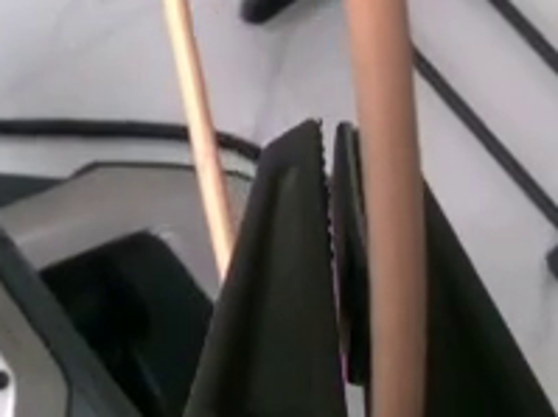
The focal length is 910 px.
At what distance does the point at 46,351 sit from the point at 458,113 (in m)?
0.857

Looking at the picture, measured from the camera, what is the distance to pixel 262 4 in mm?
1165

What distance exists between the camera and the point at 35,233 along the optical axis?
2.768ft

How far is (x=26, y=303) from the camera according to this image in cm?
38.2

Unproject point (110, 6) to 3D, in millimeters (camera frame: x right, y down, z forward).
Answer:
(-218, -264, 1166)

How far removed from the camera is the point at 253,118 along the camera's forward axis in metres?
1.138

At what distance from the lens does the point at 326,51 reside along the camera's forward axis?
3.821 ft

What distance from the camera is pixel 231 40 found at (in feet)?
3.841

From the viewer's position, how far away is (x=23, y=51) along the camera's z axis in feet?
3.783

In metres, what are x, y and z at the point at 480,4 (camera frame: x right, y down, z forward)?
(0.267, -0.271, 1.189)

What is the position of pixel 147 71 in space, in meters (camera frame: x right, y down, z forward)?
(-0.167, -0.177, 1.149)

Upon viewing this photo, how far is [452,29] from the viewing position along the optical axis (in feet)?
3.867

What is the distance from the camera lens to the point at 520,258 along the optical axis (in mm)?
1094
